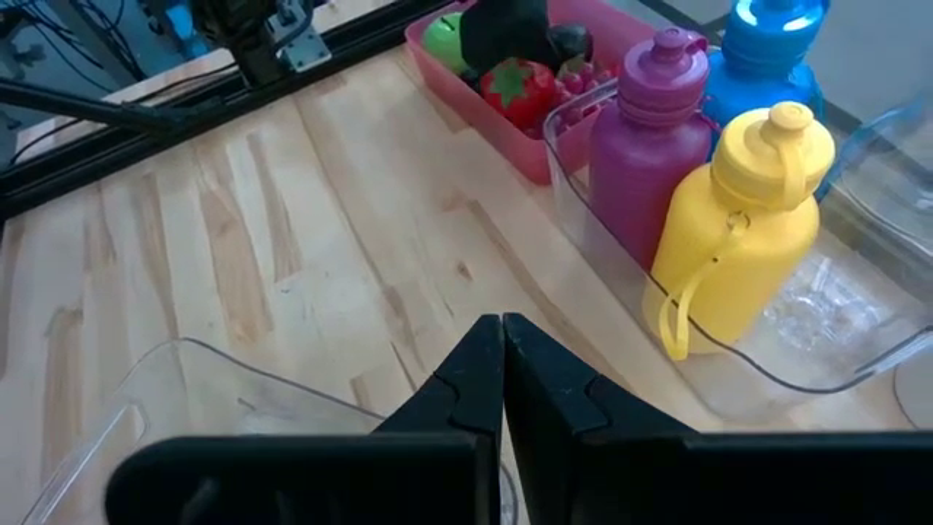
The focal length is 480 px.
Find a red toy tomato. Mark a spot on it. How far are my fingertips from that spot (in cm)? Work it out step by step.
Where the fingertips would meet: pixel (510, 341), depth ≈ 10.9 cm
Red toy tomato: pixel (516, 85), depth ≈ 42.3 cm
Ahead = object depth - fingertip depth = 42.3 - 10.9 = 31.4 cm
Right of the fingertips ≈ 3.6 cm
Down from the fingertips ≈ -17.5 cm
Straight-line distance = √(ahead² + right² + down²) = √(31.4² + 3.6² + (-17.5)²) = 36.1 cm
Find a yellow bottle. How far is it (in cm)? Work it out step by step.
Location: (744, 213)
Opposite edges: (678, 185), (790, 272)
Size in the image = √((790 - 678)² + (272 - 185)²) = 142 px
True size ≈ 7.3 cm
Depth = focal length · true size / size in the image = 480 · 7.3 / 142 = 24.7 cm
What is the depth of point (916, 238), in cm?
35.1
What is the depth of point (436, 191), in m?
0.482
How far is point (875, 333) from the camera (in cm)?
33.5
